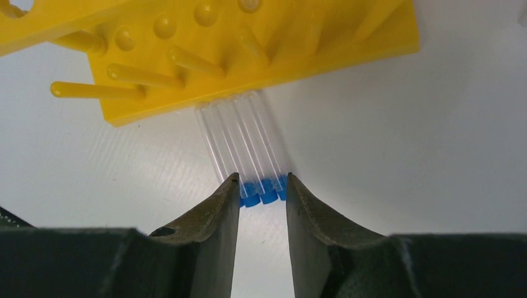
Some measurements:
How far does the blue lid seen at <270, 197> sit to either side of the jaws?
Right by 0.005 m
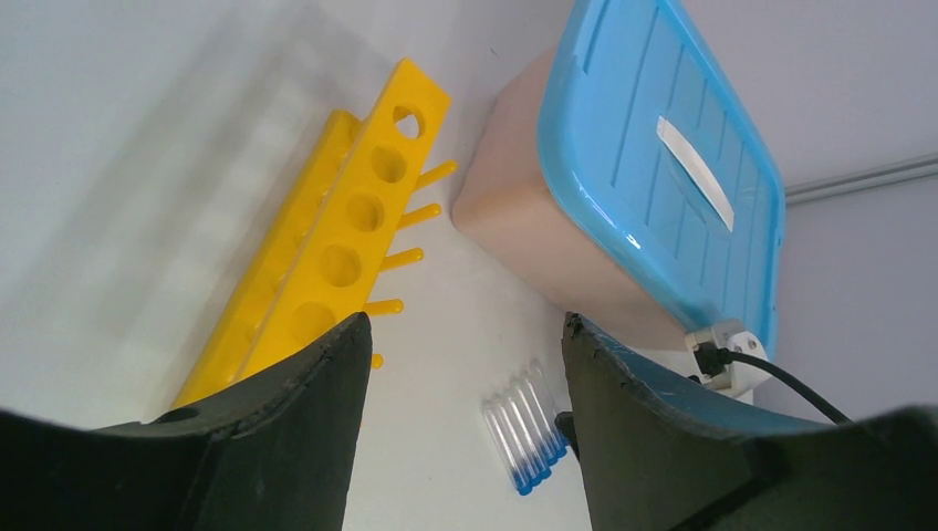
How far does the blue lid sit to either side of the jaws?
Right by 0.138 m
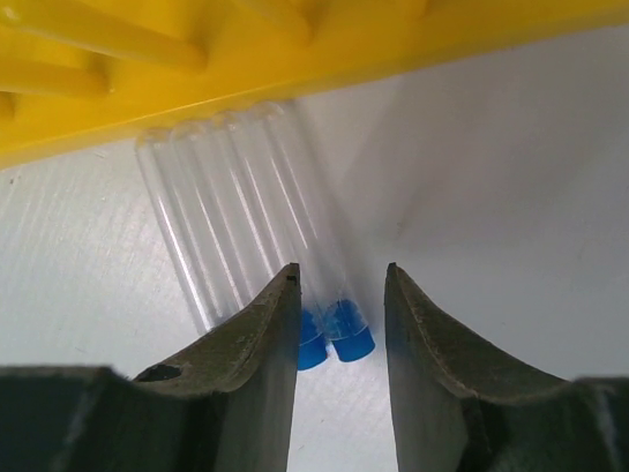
How far does the blue lid seen at <352, 346> sit to either side of the jaws?
Right by 0.003 m
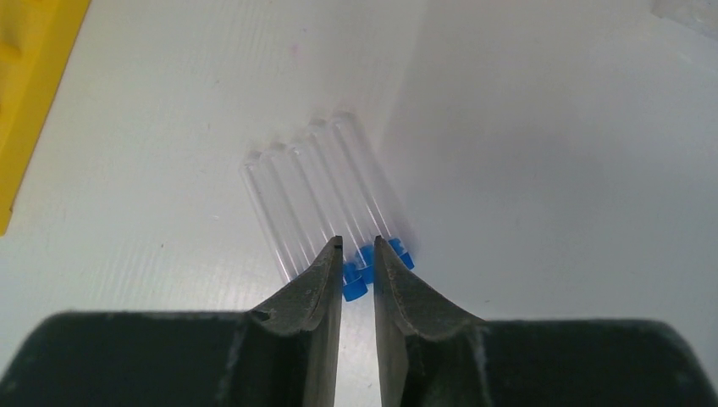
How far does the blue lid seen at <355, 290> sit to either side of the jaws?
Left by 0.002 m
